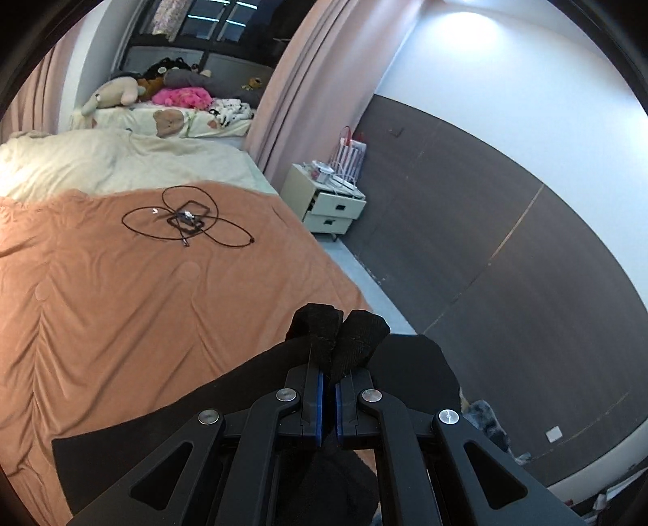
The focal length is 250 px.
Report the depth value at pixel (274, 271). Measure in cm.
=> It's roughly 60.1 cm from the lens.
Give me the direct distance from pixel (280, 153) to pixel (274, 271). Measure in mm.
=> Around 1039 mm, point to point.
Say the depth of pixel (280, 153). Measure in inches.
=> Close to 52.2 in.
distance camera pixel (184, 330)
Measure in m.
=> Looks like 0.397 m.
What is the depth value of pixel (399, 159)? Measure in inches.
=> It's roughly 53.7 in from the lens.
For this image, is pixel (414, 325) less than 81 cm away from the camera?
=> No.
